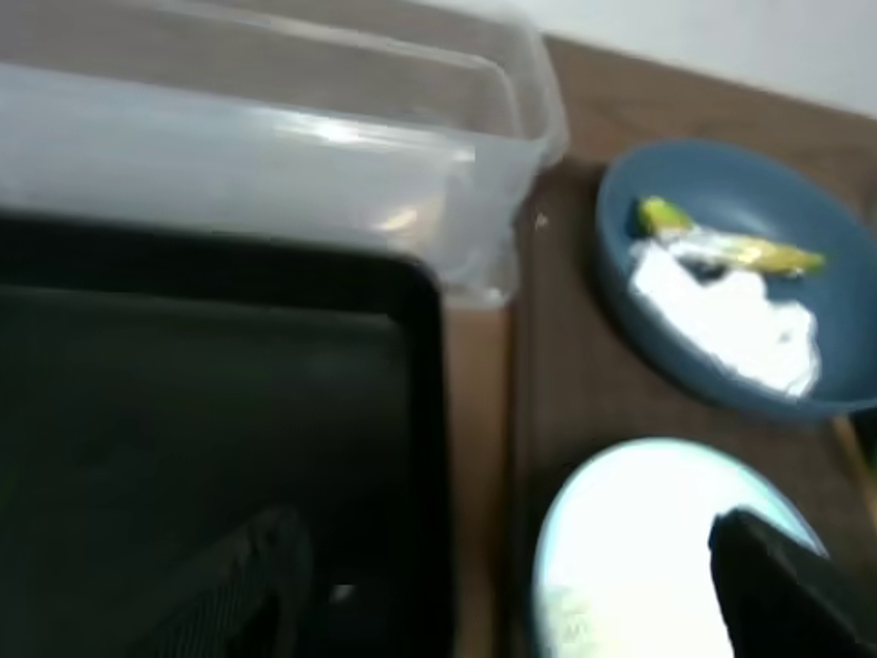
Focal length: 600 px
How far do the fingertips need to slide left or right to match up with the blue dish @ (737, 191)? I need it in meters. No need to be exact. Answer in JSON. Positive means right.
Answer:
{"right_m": 0.16}
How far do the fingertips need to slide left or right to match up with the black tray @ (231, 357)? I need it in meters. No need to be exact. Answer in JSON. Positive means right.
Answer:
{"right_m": -0.13}
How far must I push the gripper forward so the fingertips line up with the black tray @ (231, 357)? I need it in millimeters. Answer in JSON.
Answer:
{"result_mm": 166}
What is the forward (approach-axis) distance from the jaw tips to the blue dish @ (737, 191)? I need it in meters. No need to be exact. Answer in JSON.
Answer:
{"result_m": 0.34}
